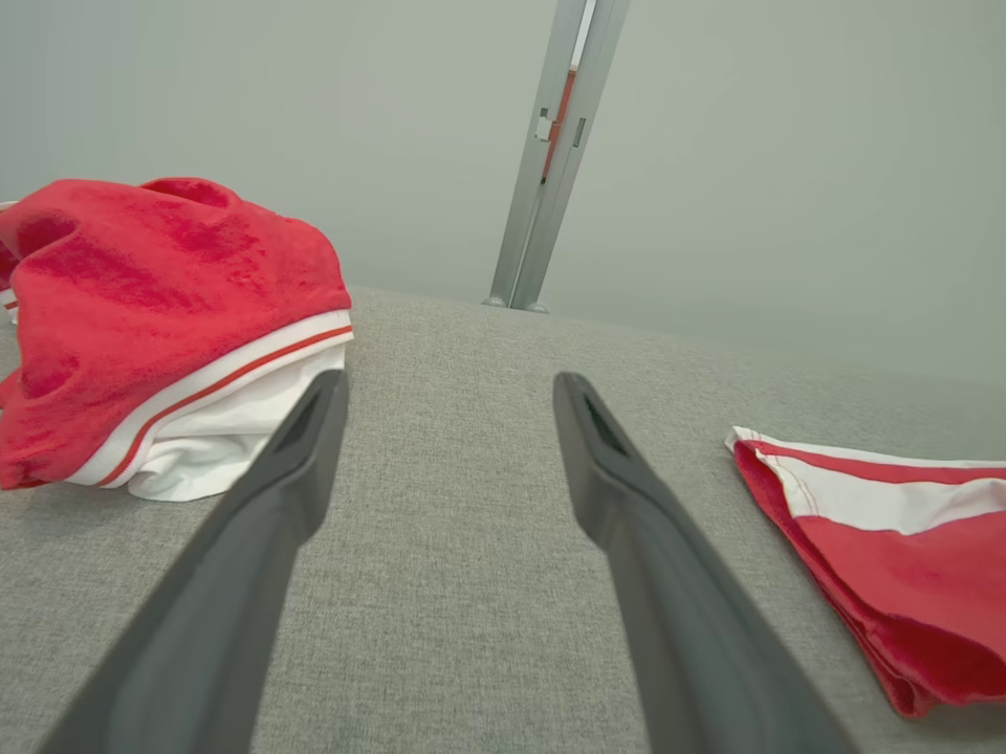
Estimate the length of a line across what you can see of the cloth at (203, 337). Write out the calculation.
Physical size ≈ 14.3 cm
Endpoints: (19, 341), (351, 335)
Size in the image = √((351 − 19)² + (341 − 335)²) = 332 px
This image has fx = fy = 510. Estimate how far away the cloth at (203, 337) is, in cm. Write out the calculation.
Distance from the camera = focal length × physical size ÷ size in the image = 510 × 14.3 ÷ 332 = 22.0 cm
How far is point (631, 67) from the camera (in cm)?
61.1
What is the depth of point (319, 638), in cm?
18.4
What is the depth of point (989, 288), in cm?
75.7
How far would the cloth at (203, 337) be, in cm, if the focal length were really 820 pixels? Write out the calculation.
Distance from the camera = focal length × physical size ÷ size in the image = 820 × 14.3 ÷ 332 = 35.3 cm
